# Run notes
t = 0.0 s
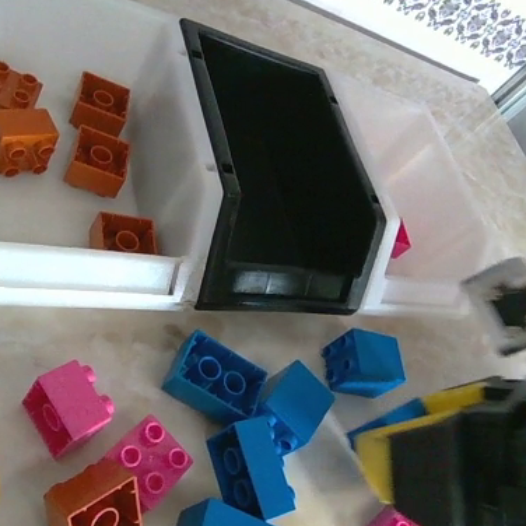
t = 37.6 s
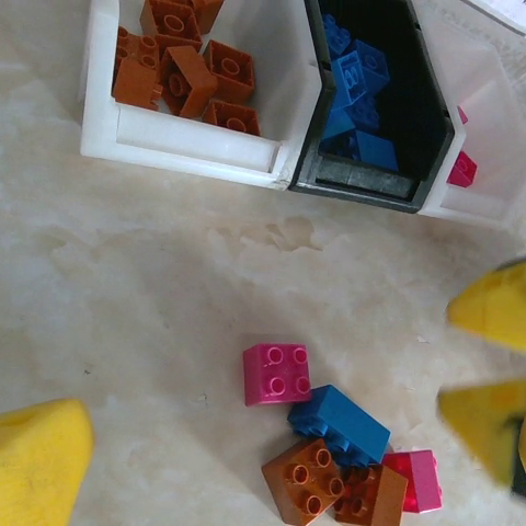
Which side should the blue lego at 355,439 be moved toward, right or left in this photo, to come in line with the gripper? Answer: Left.
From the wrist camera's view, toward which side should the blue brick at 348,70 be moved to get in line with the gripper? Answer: Left.
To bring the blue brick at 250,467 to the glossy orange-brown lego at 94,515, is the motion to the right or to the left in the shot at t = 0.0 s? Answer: Left.
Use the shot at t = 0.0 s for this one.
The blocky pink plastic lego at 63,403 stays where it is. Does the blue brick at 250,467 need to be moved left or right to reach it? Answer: Left.
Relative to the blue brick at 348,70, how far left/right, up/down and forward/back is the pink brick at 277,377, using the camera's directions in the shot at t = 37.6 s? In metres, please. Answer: 0.046 metres to the left / 0.203 metres down / 0.088 metres back.
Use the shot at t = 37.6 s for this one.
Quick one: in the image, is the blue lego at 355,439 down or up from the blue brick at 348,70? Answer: Down.
